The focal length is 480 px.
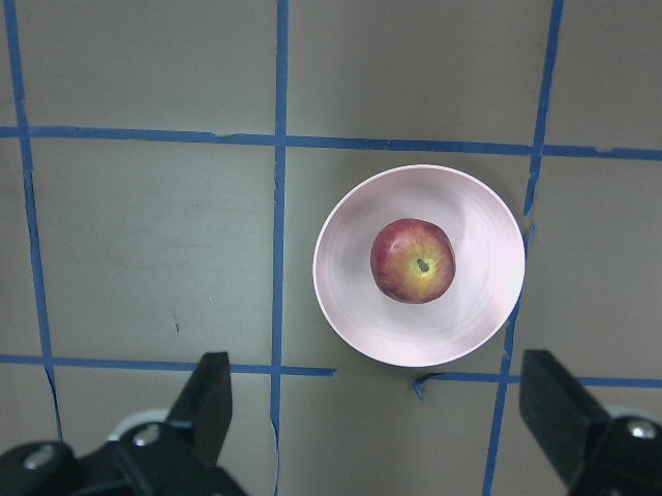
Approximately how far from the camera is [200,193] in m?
0.459

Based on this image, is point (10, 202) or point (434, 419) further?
point (434, 419)

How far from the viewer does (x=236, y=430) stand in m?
0.522

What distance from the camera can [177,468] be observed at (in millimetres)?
85

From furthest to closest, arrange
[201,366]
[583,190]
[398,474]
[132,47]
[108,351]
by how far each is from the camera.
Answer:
1. [398,474]
2. [108,351]
3. [583,190]
4. [132,47]
5. [201,366]

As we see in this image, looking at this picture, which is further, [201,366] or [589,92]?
[589,92]

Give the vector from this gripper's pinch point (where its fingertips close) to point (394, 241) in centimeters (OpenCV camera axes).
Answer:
(3.5, -4.3, 24.5)

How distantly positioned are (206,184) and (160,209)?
51 mm

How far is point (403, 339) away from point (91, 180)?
0.337 m

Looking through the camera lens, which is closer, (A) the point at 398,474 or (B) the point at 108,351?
(B) the point at 108,351

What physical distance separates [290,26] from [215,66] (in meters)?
0.075

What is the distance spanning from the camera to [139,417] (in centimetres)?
51.6

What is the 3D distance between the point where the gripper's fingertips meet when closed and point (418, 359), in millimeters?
329

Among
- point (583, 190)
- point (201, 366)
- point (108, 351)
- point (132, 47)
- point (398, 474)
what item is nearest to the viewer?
point (201, 366)

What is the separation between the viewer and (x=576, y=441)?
110 millimetres

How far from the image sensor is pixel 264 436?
0.524m

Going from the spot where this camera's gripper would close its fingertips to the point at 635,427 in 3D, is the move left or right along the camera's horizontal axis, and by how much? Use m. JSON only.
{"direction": "right", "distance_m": 0.050}

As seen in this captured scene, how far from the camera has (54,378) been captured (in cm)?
50.7

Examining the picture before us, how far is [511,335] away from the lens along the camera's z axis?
49.5 cm

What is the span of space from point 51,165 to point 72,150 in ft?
0.087

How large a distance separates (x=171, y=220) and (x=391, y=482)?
0.370 metres

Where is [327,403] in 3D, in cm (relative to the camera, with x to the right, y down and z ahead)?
(-1.3, 16.7, 51.4)

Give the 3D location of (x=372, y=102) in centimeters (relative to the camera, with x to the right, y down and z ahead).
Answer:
(3.0, -13.0, 43.9)

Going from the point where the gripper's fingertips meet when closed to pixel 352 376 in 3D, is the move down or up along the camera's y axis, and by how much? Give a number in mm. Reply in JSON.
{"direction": "down", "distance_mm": 98}

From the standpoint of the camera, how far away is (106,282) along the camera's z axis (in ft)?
1.577

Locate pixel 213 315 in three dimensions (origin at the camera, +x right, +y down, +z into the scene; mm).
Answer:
(-127, 70, 490)

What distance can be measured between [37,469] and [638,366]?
0.562 meters
